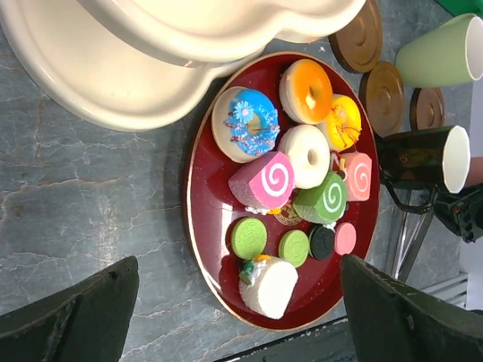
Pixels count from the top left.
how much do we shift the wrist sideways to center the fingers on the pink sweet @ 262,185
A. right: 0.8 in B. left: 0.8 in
A. right: 0.8 in
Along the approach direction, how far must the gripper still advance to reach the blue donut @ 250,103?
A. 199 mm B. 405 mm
A. 199 mm
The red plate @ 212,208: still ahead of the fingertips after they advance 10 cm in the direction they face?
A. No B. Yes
B. Yes
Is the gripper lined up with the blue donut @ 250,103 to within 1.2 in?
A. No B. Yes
A. No
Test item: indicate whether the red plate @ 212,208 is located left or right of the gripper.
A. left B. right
A. left
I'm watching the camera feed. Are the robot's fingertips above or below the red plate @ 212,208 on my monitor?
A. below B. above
A. below
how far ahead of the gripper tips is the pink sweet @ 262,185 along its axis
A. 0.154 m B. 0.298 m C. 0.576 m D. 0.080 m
A. 0.154 m
